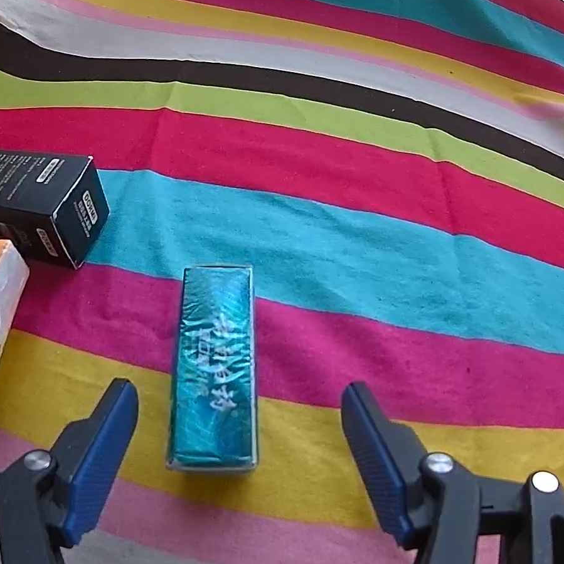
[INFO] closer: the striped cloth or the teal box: The teal box
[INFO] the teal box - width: 2.5 centimeters
